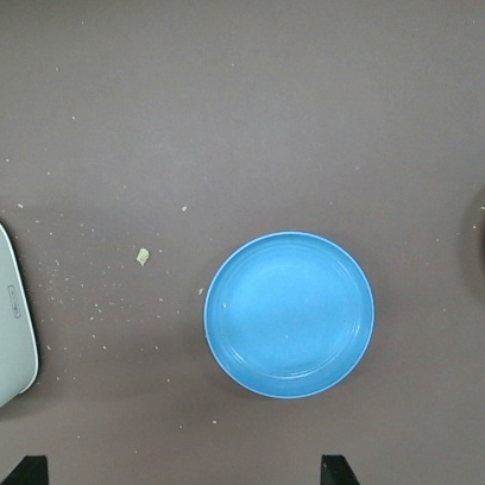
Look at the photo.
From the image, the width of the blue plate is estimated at 8 inches.
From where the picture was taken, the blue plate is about 22 inches away.
